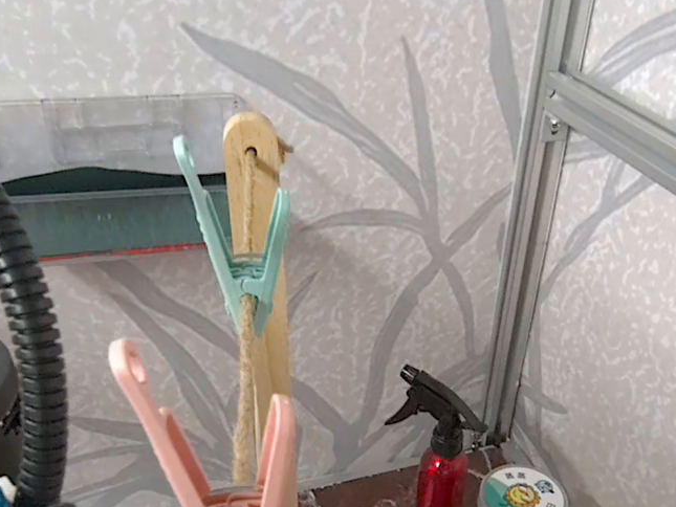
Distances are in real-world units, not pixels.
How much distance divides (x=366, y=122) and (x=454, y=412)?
263mm

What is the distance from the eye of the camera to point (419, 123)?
2.306 feet

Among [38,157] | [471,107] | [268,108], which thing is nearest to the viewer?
[38,157]

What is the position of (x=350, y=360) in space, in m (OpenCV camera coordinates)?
(0.015, 0.117, 0.796)

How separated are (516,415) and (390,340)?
0.654 ft

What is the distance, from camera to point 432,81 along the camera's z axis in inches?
27.17

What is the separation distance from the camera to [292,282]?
2.423 feet

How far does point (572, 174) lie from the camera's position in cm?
71.3

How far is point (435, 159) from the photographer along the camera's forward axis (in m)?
0.72

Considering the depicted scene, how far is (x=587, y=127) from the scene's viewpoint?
0.64 metres

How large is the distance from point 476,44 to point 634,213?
0.20 meters

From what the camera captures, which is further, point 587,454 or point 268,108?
point 587,454

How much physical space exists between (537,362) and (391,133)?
0.996 ft

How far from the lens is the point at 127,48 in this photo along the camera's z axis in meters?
0.60

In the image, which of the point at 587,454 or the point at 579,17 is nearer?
the point at 579,17

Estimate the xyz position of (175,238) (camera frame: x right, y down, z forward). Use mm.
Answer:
(-126, -7, 563)

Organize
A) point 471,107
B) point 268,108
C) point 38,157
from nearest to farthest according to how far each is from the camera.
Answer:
point 38,157 → point 268,108 → point 471,107

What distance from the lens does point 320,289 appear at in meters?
0.75

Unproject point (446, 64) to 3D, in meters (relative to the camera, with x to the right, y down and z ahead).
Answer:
(0.100, -0.154, 0.687)

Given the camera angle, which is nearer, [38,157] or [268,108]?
[38,157]

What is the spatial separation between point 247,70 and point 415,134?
0.17 meters

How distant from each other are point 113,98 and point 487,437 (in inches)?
22.06

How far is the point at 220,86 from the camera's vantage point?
63.8 centimetres
